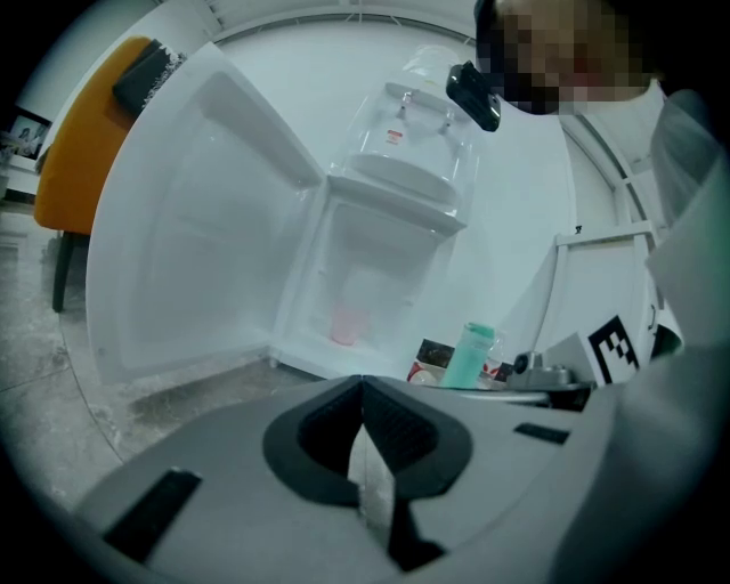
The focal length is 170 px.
Prompt: Which one is deeper in the image, point (421, 215) or point (302, 177)?
Response: point (421, 215)

Prompt: between point (412, 152) and point (244, 283) which is further from camera
Response: point (412, 152)

Prompt: Find the distance between point (372, 160) and the camera. (in inches) Just the number.
Response: 10.4

Prompt: Checking: how far is point (220, 398) from my camera right now (inches)? Just the number.
Response: 7.4

Prompt: Determine the distance from point (420, 327) to point (421, 215). (in inches) Just the number.
Response: 9.2

Prompt: Estimate how far from the lens point (420, 327) is. (in inches) Just the number.
Response: 14.0

